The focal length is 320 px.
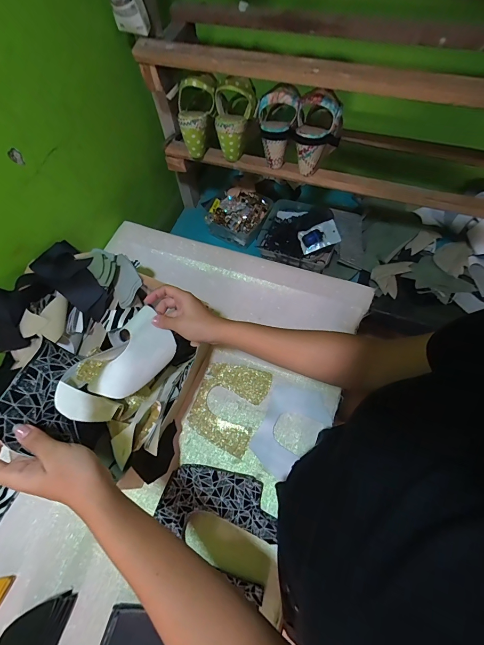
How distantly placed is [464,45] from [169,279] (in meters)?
0.693

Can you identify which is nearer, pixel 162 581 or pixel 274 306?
pixel 162 581

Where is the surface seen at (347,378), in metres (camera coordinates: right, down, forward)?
(0.136, 0.073, 0.407)

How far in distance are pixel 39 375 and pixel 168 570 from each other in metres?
0.229

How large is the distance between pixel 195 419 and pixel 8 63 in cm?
63.1

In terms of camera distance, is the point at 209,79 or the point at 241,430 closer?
the point at 241,430

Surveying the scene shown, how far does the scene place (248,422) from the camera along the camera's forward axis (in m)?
0.574

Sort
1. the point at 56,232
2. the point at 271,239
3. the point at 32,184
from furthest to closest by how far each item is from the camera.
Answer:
the point at 271,239, the point at 56,232, the point at 32,184

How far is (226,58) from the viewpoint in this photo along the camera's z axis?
0.545 m

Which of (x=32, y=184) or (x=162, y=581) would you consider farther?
(x=32, y=184)

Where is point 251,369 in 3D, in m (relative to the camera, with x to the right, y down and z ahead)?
(0.018, 0.091, 0.617)

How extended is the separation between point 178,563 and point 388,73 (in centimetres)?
71.9

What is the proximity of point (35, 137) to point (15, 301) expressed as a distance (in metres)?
0.281

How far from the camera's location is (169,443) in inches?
20.24

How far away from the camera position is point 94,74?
0.611 meters

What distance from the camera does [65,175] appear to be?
0.612 m

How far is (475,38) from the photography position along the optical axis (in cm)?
53.2

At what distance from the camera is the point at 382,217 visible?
2.953 feet

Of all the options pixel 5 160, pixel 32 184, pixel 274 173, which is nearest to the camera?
pixel 5 160

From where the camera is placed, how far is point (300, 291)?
0.676 meters

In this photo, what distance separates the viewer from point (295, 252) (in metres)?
0.837

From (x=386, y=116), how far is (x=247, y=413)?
2.847 feet

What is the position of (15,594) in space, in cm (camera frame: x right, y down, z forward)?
(-34.7, 41.6, 48.1)
